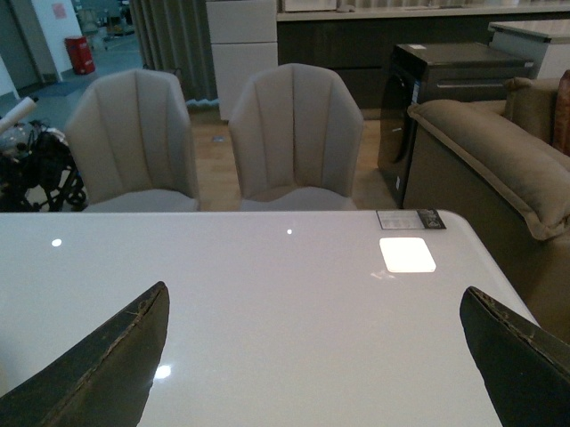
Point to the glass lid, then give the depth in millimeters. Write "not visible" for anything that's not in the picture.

not visible

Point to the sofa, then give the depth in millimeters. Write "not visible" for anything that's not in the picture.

<499, 170>, 1160 millimeters

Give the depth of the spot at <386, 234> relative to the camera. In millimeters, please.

758

